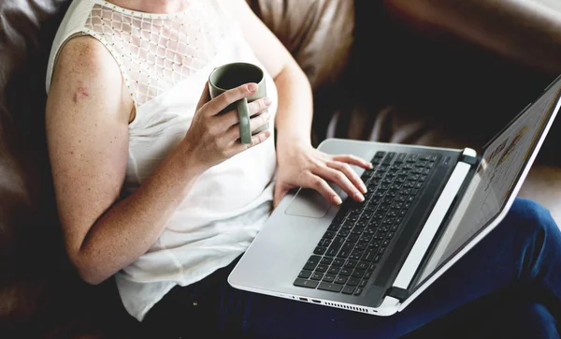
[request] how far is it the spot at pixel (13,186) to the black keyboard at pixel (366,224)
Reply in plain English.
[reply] Measured point to point, the spot at pixel (13,186) and the black keyboard at pixel (366,224) are 0.5 m apart.
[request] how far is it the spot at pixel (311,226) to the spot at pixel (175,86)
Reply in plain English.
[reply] Measured point to point, the spot at pixel (311,226) and the spot at pixel (175,86) are 0.3 m apart.
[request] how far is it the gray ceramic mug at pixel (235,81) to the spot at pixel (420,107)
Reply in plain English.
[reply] Measured point to point, the gray ceramic mug at pixel (235,81) and the spot at pixel (420,107) are 0.6 m apart.
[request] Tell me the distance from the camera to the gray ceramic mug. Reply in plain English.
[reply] The depth of the gray ceramic mug is 1.2 m.
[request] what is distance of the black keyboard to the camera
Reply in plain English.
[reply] In this image, the depth of the black keyboard is roughly 1.4 m.
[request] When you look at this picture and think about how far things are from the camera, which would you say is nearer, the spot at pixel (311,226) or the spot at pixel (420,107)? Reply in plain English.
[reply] Measured from the camera, the closer of the spot at pixel (311,226) and the spot at pixel (420,107) is the spot at pixel (311,226).
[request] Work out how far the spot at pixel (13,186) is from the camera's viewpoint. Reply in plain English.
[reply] The distance from the camera to the spot at pixel (13,186) comes out to 1.3 m.
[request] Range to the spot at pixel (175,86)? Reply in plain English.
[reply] In camera coordinates, the spot at pixel (175,86) has a depth of 1.3 m.
